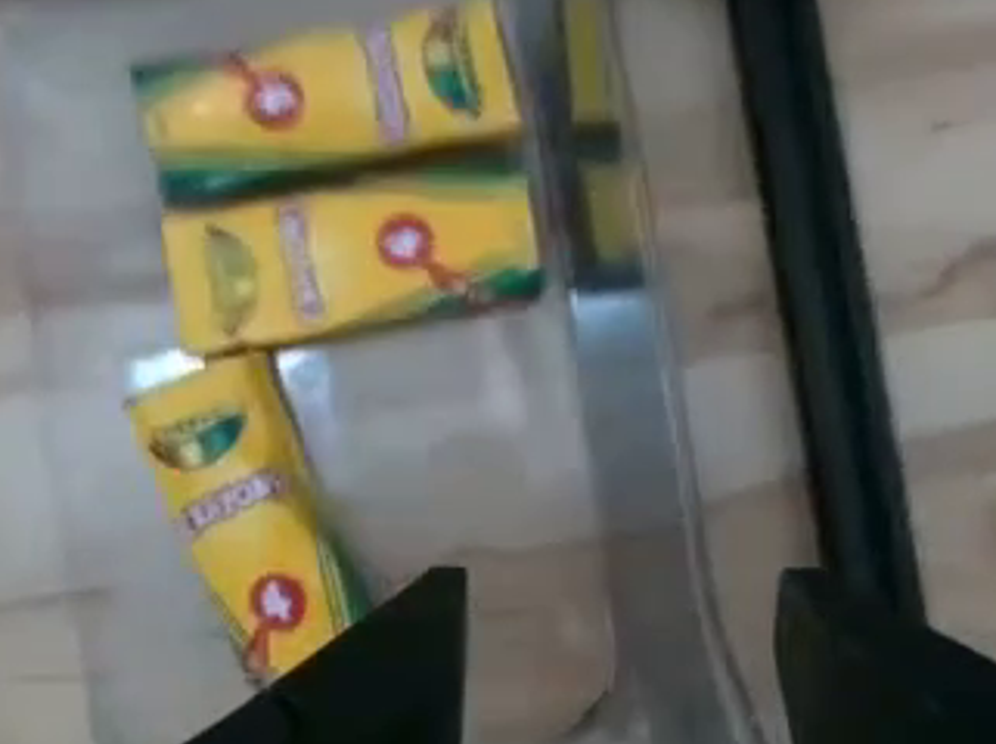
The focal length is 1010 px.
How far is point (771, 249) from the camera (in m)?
0.29
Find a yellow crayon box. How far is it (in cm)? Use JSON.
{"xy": [206, 404], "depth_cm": 26.8}
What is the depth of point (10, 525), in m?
0.28
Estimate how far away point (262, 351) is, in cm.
27.6
